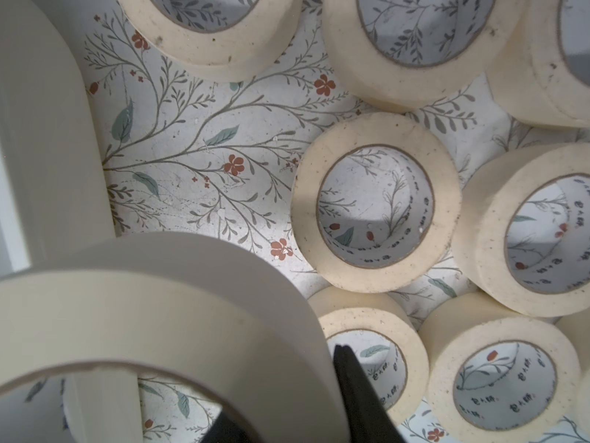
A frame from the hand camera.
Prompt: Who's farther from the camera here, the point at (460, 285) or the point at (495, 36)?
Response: The point at (460, 285).

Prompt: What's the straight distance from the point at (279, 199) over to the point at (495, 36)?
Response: 6.8 in.

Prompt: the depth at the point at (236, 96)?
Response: 7.6 in.

